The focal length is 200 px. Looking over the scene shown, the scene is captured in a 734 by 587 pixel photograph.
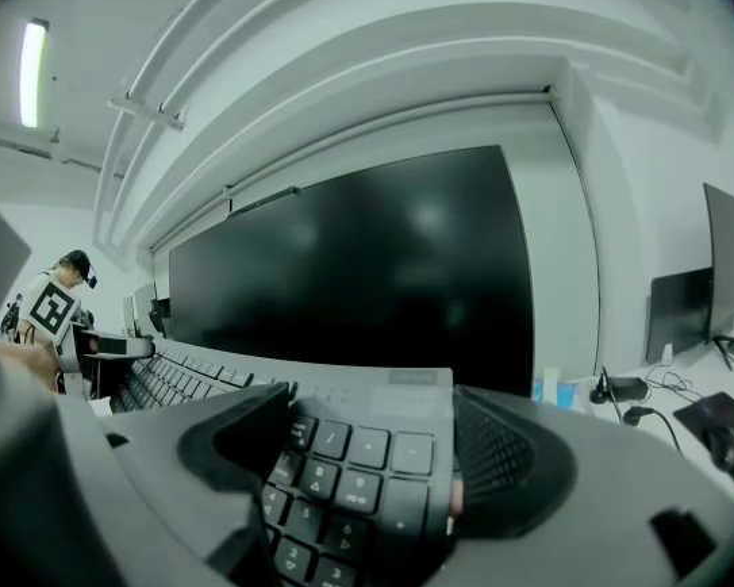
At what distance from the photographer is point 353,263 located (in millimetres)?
193

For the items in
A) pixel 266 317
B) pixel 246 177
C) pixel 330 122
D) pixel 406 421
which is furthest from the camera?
pixel 246 177

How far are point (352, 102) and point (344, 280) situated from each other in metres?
0.885

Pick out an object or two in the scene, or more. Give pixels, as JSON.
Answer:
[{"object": "keyboard", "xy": [334, 480]}]

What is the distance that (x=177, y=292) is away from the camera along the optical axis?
30.1cm

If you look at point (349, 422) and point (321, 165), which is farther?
point (321, 165)

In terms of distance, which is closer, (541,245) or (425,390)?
(425,390)

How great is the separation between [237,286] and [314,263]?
0.410 feet

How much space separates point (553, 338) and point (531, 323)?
72.8 centimetres

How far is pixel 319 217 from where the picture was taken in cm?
20.3

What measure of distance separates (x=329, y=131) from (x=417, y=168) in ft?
3.073

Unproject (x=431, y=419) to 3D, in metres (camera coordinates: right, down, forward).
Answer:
(0.026, 0.051, 0.074)

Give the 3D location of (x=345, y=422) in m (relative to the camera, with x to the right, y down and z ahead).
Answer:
(-0.009, 0.056, 0.081)

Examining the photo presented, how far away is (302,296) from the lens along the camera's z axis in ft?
0.694

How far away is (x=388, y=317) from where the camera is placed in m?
0.184

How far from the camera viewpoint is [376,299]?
0.613 feet

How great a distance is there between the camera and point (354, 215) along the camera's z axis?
0.191 meters

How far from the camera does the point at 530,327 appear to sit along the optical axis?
0.480 feet
